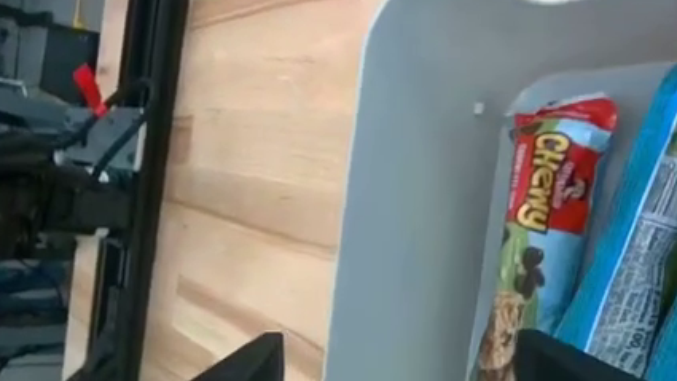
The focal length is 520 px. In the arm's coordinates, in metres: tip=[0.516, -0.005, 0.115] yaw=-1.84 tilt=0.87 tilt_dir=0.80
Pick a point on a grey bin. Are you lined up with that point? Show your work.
Grey bin: pixel (413, 177)
Spot straight below the gripper: (579, 330)
Gap right in the image ≈ -0.048 m
Gap up in the image ≈ 0.052 m
Image right, in the arm's axes = (cos(yaw), sin(yaw)) = (cos(-1.84), sin(-1.84)) = (-0.266, -0.964)
Image up, in the arm's axes = (-sin(yaw), cos(yaw)) = (0.964, -0.266)
Move = gap right * image right + gap up * image up = -0.048 * (-0.266, -0.964) + 0.052 * (0.964, -0.266) = (0.063, 0.032) m
Target = tip + move = (0.516, -0.005) + (0.063, 0.032) = (0.579, 0.027) m
Length of the move = sqrt(0.063^2 + 0.032^2) = 0.071 m
Lined up (within 0.02 m)? 0.071 >= 0.02, so no
